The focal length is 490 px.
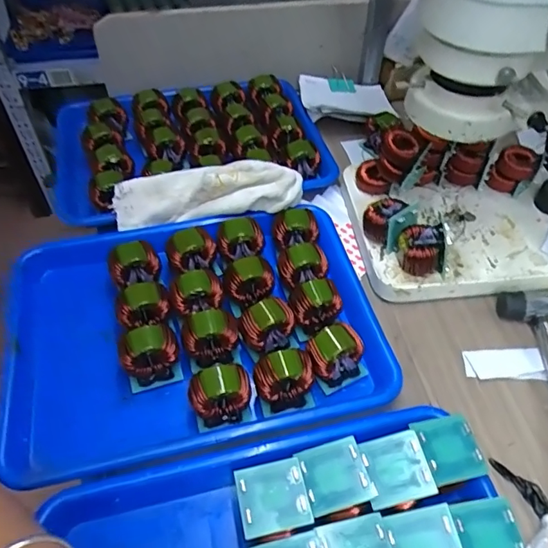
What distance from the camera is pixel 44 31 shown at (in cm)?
158.2

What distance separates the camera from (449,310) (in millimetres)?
505

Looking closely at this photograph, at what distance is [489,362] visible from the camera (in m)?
0.463

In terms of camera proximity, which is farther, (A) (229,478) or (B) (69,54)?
(B) (69,54)

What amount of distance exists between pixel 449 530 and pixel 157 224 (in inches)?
15.44

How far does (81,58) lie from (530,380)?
137.9 centimetres

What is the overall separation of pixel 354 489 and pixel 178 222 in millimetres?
327

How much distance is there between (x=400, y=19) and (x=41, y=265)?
0.575m

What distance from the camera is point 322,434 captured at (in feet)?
1.273

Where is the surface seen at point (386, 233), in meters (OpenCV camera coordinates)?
(0.115, -0.041, 0.503)

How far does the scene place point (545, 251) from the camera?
52.1 cm

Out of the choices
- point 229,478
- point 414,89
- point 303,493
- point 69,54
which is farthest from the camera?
point 69,54

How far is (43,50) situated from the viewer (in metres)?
1.458

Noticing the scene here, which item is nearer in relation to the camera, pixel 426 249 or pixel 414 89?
pixel 414 89

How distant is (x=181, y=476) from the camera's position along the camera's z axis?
0.371 metres

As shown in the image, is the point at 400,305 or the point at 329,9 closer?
the point at 400,305

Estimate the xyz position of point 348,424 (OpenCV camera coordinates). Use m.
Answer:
(0.060, 0.120, 0.394)

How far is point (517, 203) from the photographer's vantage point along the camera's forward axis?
564 millimetres

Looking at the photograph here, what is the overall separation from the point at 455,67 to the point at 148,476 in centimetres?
39.8

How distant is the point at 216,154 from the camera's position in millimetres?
591

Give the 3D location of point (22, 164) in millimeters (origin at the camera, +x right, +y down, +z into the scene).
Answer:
(-837, -363, 1640)

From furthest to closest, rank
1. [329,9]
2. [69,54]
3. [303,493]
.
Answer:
[69,54]
[329,9]
[303,493]

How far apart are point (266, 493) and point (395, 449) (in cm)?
9.8
